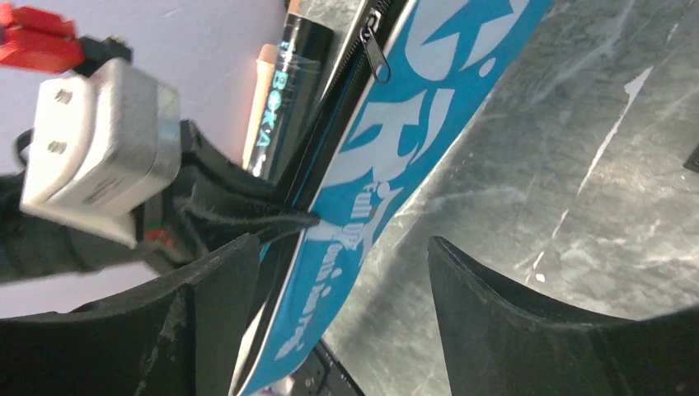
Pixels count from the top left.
Report the distance the bag @ (409,90) lies ahead of the fingertips along the gripper's heading. It's 9.9 cm.
Camera view: the bag @ (409,90) left or right of the gripper? For the bag @ (409,90), it's right.
